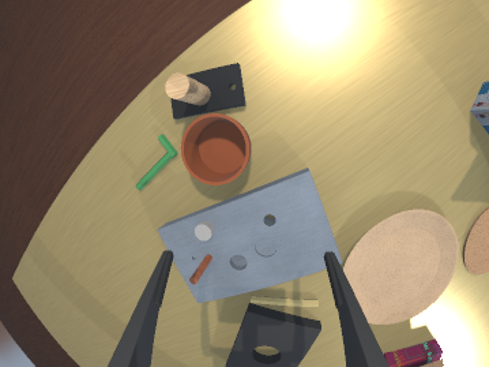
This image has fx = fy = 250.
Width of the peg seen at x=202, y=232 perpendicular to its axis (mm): 16
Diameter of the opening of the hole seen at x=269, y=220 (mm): 11
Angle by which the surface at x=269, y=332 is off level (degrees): 0
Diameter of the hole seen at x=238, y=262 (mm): 17
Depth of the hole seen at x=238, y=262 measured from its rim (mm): 8
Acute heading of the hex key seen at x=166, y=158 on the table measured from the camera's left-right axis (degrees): 40
